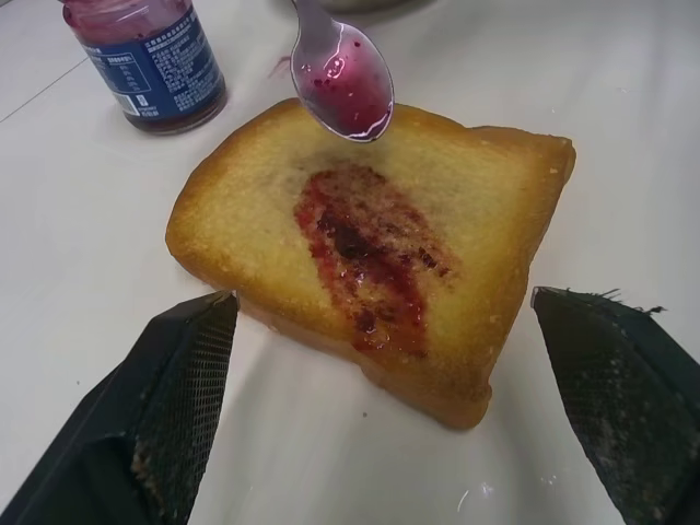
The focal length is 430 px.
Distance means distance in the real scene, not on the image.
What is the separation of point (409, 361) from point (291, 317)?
0.04m

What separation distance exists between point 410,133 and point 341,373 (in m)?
0.10

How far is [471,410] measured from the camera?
4.54 inches

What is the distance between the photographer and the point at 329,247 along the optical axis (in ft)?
0.49

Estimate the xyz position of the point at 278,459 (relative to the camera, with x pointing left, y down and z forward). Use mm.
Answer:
(21, 57, 130)

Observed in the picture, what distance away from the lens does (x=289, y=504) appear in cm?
12.3

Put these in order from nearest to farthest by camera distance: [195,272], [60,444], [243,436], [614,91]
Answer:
[60,444] → [243,436] → [195,272] → [614,91]

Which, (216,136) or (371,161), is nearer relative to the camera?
(371,161)

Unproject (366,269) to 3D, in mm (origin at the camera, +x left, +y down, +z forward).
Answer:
(-6, 0, 140)

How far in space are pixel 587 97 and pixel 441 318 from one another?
0.15 meters

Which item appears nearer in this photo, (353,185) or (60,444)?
(60,444)

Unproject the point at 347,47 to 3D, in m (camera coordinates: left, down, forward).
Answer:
(0.000, -0.065, 0.125)

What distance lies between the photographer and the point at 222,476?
130mm

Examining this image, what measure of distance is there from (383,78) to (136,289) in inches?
4.91

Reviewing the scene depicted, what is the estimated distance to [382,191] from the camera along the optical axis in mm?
159

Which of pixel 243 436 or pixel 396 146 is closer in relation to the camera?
pixel 243 436

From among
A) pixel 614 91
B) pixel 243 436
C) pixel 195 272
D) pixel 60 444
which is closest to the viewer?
pixel 60 444

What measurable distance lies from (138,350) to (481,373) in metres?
0.09

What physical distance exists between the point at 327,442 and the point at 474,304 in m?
0.06

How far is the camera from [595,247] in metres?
0.16

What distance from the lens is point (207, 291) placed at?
0.17 meters

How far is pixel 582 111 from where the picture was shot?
0.659ft

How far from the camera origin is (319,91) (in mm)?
128
